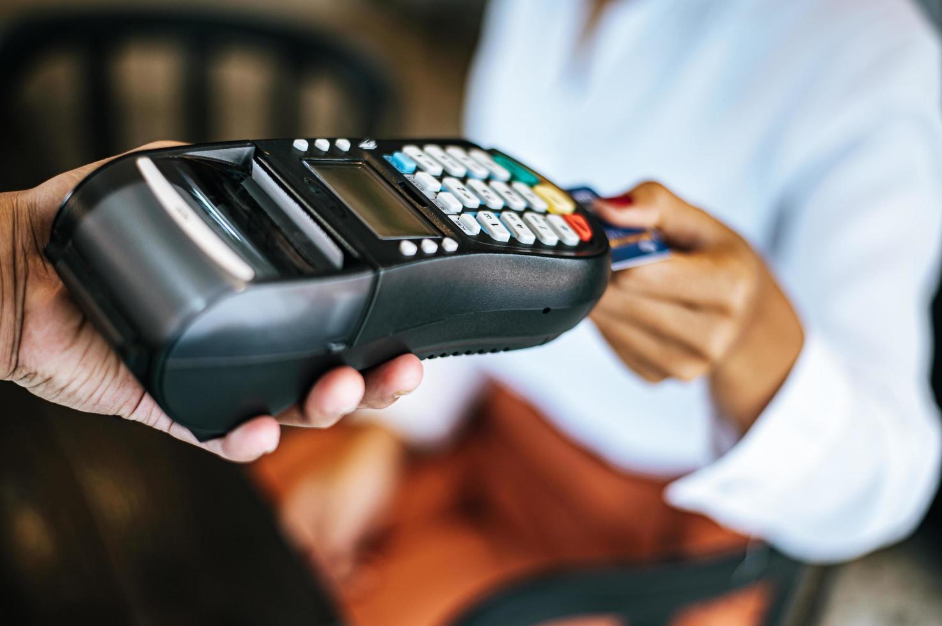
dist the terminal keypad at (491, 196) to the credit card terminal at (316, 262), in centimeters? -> 8.6 centimetres.
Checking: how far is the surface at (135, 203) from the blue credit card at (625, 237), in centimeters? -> 19.0 centimetres.
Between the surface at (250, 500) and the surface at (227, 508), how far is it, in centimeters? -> 1.1 centimetres.
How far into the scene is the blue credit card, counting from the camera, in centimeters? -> 47.8 centimetres.
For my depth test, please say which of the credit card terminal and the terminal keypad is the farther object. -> The terminal keypad.
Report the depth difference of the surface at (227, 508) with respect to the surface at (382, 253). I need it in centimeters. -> 18.2 centimetres.
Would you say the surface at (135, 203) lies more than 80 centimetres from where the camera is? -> Nope.
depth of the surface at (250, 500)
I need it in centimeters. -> 58.0 centimetres.
